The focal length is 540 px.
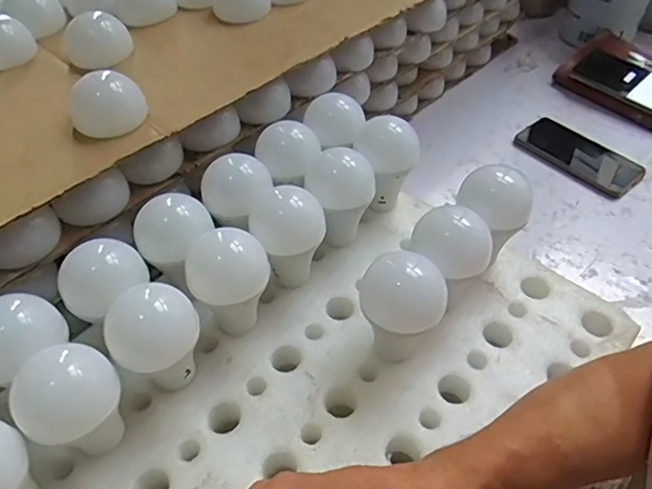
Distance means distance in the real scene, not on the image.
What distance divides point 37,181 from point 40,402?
0.188 meters

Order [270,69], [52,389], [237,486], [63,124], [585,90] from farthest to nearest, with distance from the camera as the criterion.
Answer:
[585,90]
[270,69]
[63,124]
[237,486]
[52,389]

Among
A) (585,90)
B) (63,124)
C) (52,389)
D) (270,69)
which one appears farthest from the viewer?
(585,90)

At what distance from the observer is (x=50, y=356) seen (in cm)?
37.0

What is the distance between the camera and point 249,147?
0.550m

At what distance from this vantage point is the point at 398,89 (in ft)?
2.461

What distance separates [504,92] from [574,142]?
0.137 meters

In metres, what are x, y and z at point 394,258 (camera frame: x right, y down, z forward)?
(0.053, 0.011, 0.424)

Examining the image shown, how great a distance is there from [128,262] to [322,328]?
17.4 cm

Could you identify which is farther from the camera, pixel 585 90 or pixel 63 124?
pixel 585 90

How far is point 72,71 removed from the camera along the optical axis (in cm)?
56.5

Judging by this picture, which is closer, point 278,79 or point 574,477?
point 574,477

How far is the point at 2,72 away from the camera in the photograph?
21.77 inches

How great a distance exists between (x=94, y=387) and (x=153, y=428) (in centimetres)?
8.1

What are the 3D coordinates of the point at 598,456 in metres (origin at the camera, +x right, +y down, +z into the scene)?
(0.178, 0.139, 0.355)

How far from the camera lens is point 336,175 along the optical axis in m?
0.499

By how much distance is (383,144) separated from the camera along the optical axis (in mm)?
529

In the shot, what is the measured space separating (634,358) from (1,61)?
638mm

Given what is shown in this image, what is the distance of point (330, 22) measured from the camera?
610 millimetres

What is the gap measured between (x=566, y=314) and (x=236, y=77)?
0.385 meters

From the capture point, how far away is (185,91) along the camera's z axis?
53.2 cm

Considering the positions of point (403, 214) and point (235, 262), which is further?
point (403, 214)

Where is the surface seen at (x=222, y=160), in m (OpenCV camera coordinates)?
(-0.096, -0.079, 0.508)
